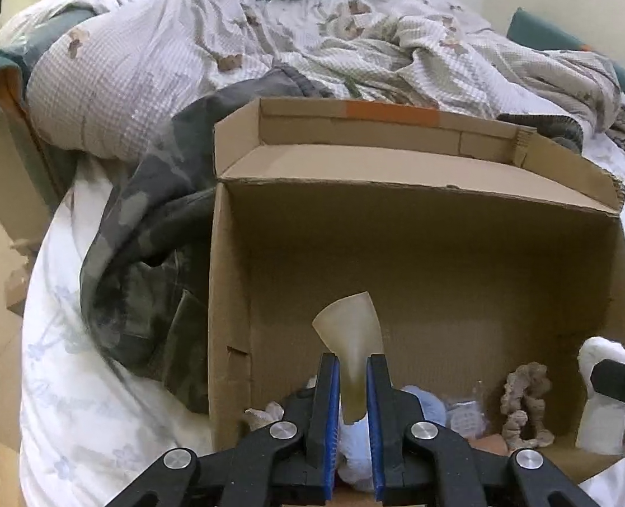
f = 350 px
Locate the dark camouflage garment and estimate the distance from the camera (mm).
(144, 273), 245 mm
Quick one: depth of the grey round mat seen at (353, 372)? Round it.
I don't see any grey round mat in this image.
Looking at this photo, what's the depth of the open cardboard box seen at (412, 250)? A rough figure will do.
270 mm.
